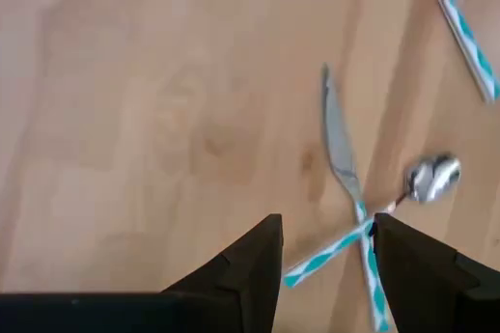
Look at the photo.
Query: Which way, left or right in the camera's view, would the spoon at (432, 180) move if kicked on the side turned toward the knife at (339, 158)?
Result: Right
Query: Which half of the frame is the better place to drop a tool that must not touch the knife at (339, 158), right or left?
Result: Left
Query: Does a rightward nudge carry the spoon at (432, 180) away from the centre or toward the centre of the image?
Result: Away from the centre
